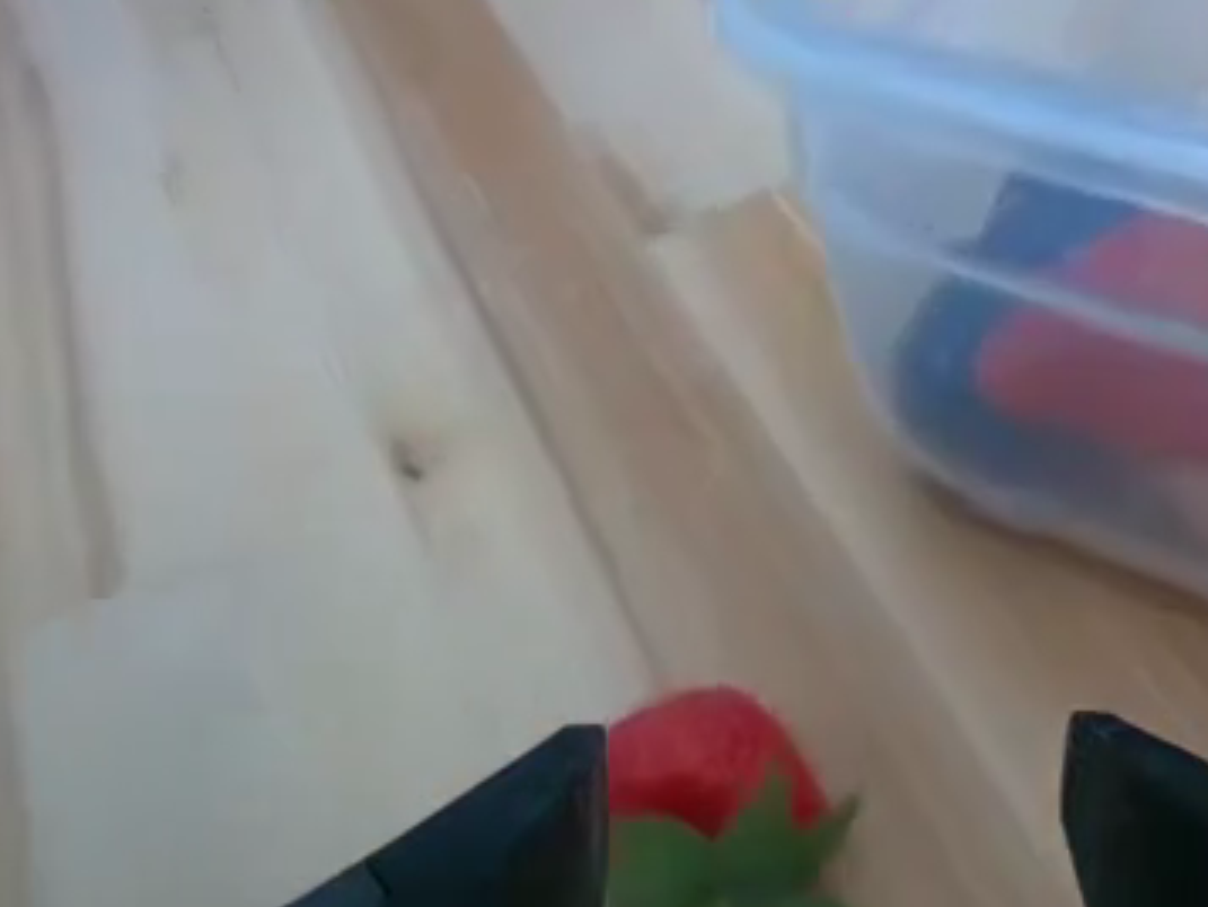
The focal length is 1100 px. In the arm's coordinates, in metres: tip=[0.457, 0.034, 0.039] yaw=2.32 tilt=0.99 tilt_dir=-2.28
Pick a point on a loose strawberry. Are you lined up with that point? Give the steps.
Loose strawberry: at (708, 786)
Spot straight below the gripper: (847, 841)
Error right in the image ≈ -0.014 m
Error up in the image ≈ 0.003 m
Image right, in the arm's axes = (cos(yaw), sin(yaw)) = (cos(2.32), sin(2.32)) = (-0.681, 0.732)
Image up, in the arm's axes = (-sin(yaw), cos(yaw)) = (-0.732, -0.681)
Move = error right × image right + error up × image up = -0.014 × (-0.681, 0.732) + 0.003 × (-0.732, -0.681) = (0.007, -0.012) m
Target = tip + move = (0.457, 0.034) + (0.007, -0.012) = (0.464, 0.022) m
Distance to move = √(0.007² + (-0.012)²) = 0.014 m
Lined up (within 0.02 m)? 0.014 < 0.02, so yes
